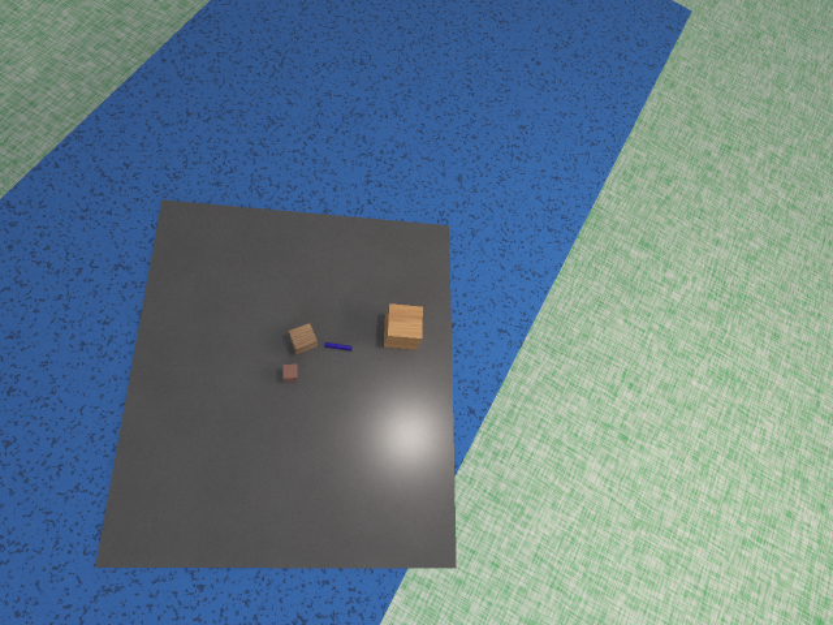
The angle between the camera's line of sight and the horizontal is 66°.
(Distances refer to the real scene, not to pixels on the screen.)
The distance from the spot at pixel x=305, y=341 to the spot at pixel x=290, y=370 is 0.05 m.
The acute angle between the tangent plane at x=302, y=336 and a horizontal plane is 0°.
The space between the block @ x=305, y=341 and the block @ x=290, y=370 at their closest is 0.02 m.
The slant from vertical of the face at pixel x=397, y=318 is 90°.
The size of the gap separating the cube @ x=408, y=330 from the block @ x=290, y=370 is 0.13 m.
